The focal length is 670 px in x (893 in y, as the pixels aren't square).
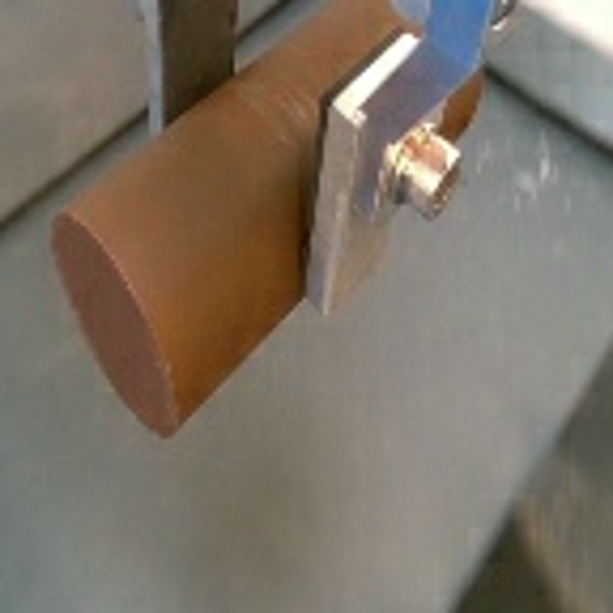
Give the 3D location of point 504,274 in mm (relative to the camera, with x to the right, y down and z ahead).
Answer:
(98, -12, 351)

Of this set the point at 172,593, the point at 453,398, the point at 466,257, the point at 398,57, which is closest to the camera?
the point at 398,57

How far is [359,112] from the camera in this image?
0.11m

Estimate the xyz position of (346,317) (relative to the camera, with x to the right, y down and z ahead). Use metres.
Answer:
(0.019, 0.004, 0.329)

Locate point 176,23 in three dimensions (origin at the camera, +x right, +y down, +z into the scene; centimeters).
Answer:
(-2.6, -4.3, 13.4)

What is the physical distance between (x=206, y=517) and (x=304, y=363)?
7.3 centimetres

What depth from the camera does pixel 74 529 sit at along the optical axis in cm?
26.4

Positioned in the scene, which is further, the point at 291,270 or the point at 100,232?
the point at 291,270

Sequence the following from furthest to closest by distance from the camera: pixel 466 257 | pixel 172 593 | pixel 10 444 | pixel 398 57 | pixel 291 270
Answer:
1. pixel 466 257
2. pixel 10 444
3. pixel 172 593
4. pixel 291 270
5. pixel 398 57

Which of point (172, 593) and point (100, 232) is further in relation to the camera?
point (172, 593)

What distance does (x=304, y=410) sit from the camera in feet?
0.99

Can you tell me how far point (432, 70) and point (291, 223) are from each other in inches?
1.36

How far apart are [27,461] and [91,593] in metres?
0.06

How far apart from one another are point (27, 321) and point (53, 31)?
11.9 cm

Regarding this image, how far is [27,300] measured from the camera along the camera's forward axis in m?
0.32

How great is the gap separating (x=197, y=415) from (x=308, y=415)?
0.05 metres

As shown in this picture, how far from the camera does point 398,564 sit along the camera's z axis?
0.27m

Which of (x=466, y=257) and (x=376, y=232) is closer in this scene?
(x=376, y=232)

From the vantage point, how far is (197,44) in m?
0.14

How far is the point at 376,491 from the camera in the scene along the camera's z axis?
287 millimetres

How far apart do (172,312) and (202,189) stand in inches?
0.80

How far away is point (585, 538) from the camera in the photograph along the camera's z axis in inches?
10.98

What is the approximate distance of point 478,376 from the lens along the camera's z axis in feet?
1.05
